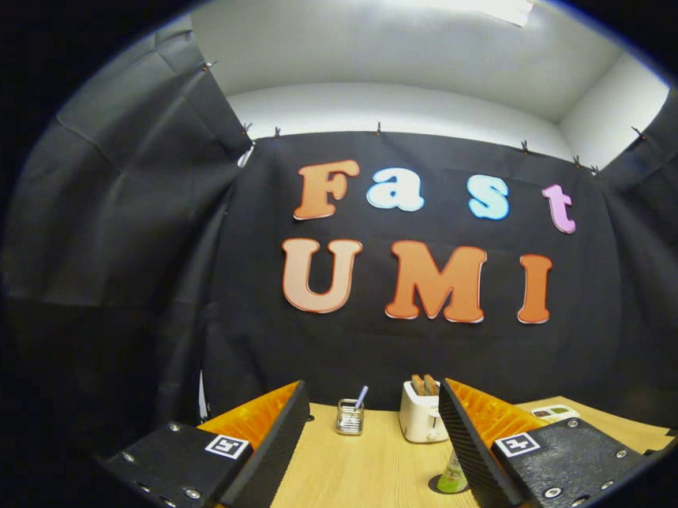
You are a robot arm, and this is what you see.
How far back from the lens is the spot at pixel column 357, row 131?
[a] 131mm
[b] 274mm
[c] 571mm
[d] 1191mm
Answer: [d]
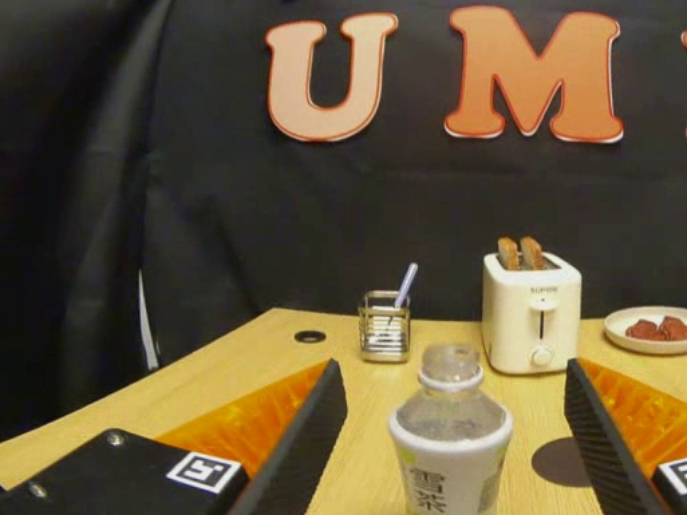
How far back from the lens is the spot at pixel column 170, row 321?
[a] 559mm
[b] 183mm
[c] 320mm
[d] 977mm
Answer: [d]
